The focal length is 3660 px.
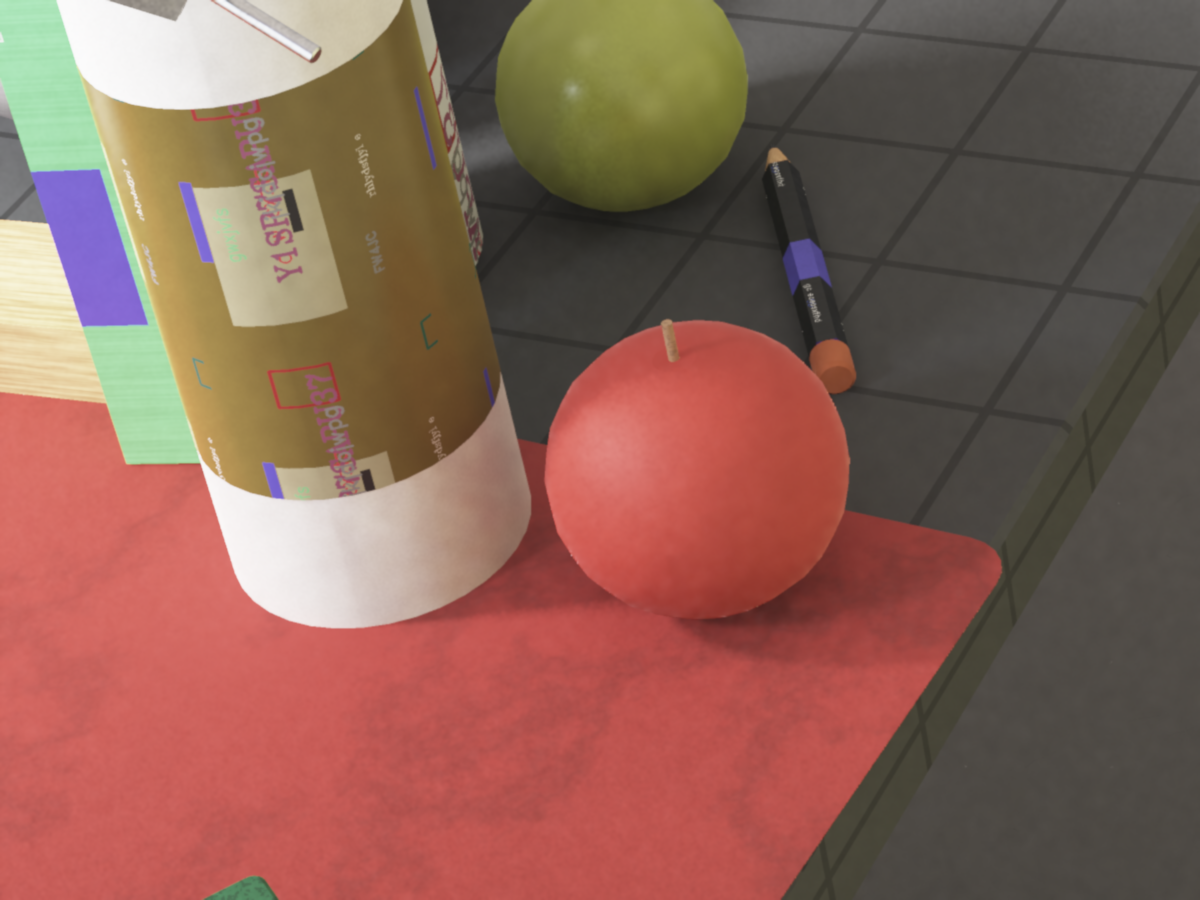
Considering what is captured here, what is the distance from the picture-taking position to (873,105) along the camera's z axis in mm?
1023

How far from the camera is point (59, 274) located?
984 mm

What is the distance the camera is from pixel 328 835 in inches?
32.50

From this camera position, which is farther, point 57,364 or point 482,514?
point 57,364

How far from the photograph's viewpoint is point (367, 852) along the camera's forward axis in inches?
32.23

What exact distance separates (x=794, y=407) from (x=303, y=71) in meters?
0.136

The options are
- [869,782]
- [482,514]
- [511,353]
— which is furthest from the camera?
[511,353]

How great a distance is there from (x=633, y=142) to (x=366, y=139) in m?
0.168

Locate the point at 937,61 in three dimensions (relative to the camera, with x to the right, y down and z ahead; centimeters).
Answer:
(9.6, -11.0, 103.5)

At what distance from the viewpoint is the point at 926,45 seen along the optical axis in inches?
41.07

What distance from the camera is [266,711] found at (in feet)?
2.833

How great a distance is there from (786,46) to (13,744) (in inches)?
12.86

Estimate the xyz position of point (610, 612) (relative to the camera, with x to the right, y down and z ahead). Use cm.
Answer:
(0.2, 3.9, 86.9)

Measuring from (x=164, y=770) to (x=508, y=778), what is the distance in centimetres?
8.4

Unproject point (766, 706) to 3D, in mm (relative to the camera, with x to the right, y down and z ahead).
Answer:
(38, 58, 833)

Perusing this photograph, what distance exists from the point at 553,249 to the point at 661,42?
6.8cm

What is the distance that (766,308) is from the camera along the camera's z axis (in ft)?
3.137

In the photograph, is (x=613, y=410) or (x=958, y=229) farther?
(x=958, y=229)

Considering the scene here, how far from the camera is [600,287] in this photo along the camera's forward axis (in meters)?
0.977

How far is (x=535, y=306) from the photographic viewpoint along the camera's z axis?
38.41 inches

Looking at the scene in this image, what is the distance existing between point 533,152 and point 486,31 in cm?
12.4

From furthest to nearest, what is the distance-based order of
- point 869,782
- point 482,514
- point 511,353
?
point 511,353 → point 482,514 → point 869,782
